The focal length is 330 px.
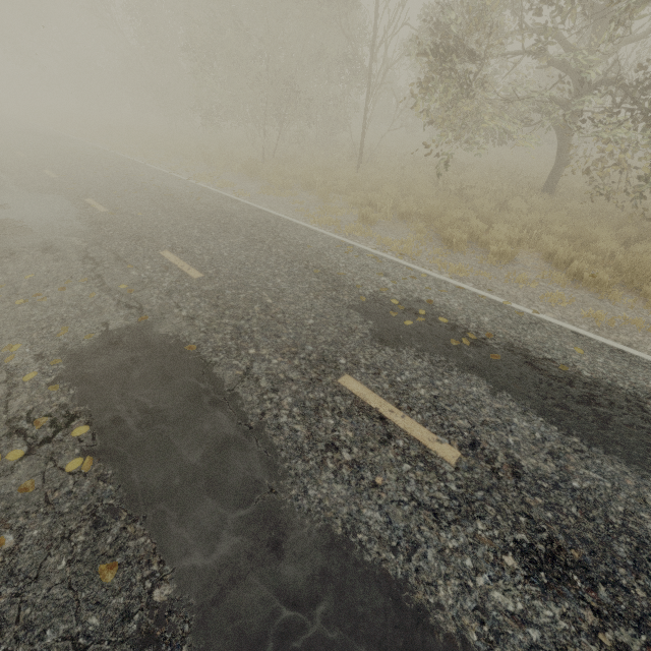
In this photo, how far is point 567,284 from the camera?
267 inches

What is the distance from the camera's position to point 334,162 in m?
15.0

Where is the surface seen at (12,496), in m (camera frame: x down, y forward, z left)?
(1.48, 2.80, 2.70)

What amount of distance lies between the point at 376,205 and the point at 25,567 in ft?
34.8

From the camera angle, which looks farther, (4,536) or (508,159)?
(508,159)

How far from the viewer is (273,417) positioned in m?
3.47

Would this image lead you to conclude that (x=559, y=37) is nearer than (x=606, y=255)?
No

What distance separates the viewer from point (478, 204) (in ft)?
33.6

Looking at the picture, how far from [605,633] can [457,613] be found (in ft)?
3.16

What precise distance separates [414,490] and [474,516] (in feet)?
1.65

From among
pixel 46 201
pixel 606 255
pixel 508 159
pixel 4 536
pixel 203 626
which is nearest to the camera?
pixel 203 626

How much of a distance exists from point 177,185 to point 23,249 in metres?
5.79

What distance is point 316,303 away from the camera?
5324mm

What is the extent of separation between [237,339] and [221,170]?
1172 centimetres

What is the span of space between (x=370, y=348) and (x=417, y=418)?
4.01ft

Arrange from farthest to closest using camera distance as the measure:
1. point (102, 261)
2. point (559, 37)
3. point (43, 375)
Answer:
point (559, 37) > point (102, 261) > point (43, 375)

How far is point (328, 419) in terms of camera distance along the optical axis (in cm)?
346

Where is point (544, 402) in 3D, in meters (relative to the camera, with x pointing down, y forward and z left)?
(0.89, 3.78, -2.55)

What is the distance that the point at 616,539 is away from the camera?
2.61m

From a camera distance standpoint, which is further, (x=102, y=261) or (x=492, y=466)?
(x=102, y=261)

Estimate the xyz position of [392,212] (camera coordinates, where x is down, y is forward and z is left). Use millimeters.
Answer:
(-3452, 9906, -2028)

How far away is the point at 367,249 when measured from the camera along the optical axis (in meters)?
7.48

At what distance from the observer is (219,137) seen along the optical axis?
2084 cm
